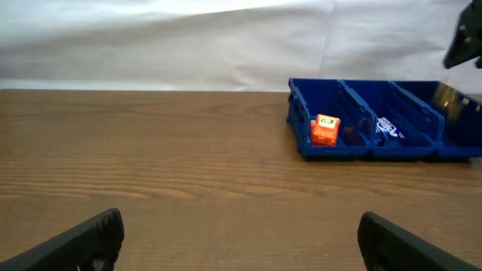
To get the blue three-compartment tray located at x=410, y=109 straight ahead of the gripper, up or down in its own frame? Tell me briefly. The gripper should go down.
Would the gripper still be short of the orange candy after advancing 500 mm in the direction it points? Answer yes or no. no
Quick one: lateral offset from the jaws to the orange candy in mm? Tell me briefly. Should be 125 mm right.
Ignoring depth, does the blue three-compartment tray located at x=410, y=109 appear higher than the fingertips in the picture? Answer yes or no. Yes.
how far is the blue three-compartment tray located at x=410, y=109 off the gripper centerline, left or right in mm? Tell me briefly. About 271 mm right.
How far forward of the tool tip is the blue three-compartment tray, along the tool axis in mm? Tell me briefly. 328 mm ahead.
